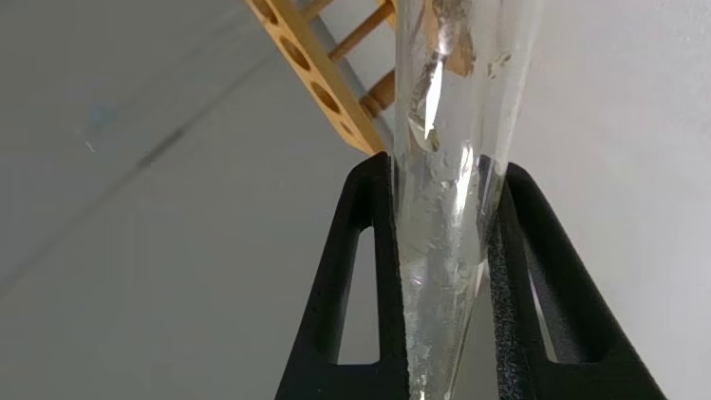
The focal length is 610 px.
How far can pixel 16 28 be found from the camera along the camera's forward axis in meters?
0.44

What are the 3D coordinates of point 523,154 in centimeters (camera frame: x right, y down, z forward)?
(11.4, -3.1, 40.9)

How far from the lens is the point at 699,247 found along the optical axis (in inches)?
12.49

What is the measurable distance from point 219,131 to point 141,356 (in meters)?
0.22

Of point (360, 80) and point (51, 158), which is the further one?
point (360, 80)

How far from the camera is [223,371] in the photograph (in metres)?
0.63

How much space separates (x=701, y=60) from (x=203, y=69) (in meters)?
0.39

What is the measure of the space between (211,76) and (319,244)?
211 mm

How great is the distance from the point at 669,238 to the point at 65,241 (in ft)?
1.47

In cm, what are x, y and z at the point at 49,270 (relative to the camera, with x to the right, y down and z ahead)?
(-24.9, 5.7, 51.2)

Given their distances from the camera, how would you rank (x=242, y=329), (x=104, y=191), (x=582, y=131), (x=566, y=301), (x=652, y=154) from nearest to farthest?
(x=566, y=301), (x=652, y=154), (x=582, y=131), (x=104, y=191), (x=242, y=329)

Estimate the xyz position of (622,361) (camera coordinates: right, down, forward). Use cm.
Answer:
(3.5, 2.1, 7.9)

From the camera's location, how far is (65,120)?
1.568 feet

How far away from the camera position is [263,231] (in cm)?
60.2

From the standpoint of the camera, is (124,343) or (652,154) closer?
(652,154)

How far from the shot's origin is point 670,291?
383mm

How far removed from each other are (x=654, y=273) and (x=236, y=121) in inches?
14.12

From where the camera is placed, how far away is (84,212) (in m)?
0.51

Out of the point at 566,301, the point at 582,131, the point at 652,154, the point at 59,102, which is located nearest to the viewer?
the point at 566,301

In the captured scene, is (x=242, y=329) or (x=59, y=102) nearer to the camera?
(x=59, y=102)

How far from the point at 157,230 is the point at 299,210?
5.42 inches

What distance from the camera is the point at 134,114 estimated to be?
0.50m

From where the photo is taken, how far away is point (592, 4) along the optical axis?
0.808ft
